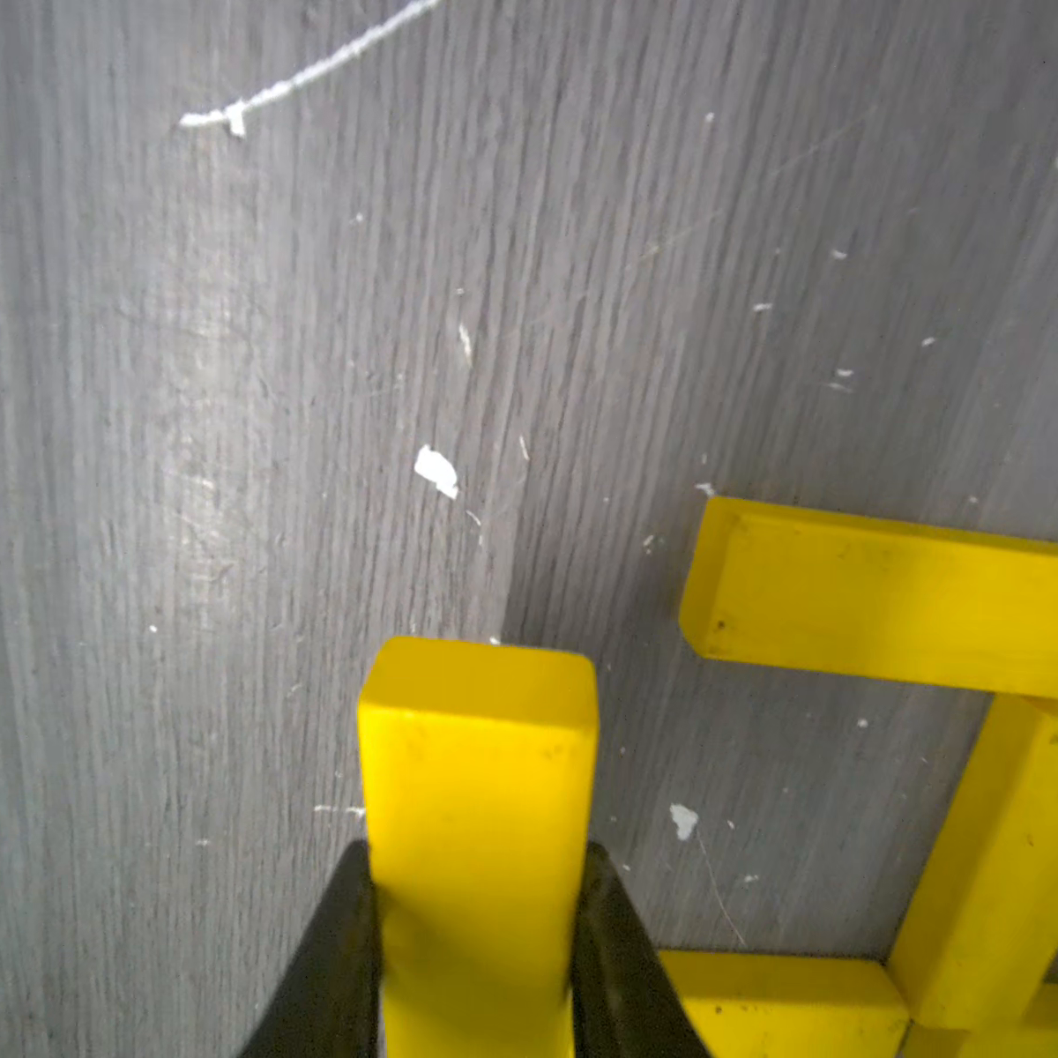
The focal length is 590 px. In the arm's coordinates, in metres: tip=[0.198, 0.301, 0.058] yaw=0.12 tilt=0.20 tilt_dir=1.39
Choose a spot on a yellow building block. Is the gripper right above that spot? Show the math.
Yellow building block: at (811, 589)
Going straight down, the gripper lands at: (508, 869)
Error right in the image: about 0.061 m
Error up in the image: about 0.034 m
Image right, in the arm's axes = (cos(yaw), sin(yaw)) = (cos(0.12), sin(0.12)) = (0.993, 0.120)
Image up, in the arm's axes = (-sin(yaw), cos(yaw)) = (-0.120, 0.993)
Move = error right * image right + error up * image up = 0.061 * (0.993, 0.120) + 0.034 * (-0.120, 0.993) = (0.056, 0.041) m
New position = tip + move = (0.198, 0.301) + (0.056, 0.041) = (0.254, 0.342) m
Length of the move = sqrt(0.056^2 + 0.041^2) = 0.069 m
Lined up (within 0.02 m)? 0.069 >= 0.02, so no
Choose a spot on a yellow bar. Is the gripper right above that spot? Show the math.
Yellow bar: at (476, 721)
Going straight down, the gripper lands at: (508, 869)
Error right in the image: about -0.005 m
Error up in the image: about 0.037 m
Image right, in the arm's axes = (cos(yaw), sin(yaw)) = (cos(0.12), sin(0.12)) = (0.993, 0.120)
Image up, in the arm's axes = (-sin(yaw), cos(yaw)) = (-0.120, 0.993)
Move = error right * image right + error up * image up = -0.005 * (0.993, 0.120) + 0.037 * (-0.120, 0.993) = (-0.009, 0.036) m
New position = tip + move = (0.198, 0.301) + (-0.009, 0.036) = (0.189, 0.337) m
Length of the move = sqrt((-0.009)^2 + 0.036^2) = 0.037 m
Lined up (within 0.02 m)? 0.037 >= 0.02, so no
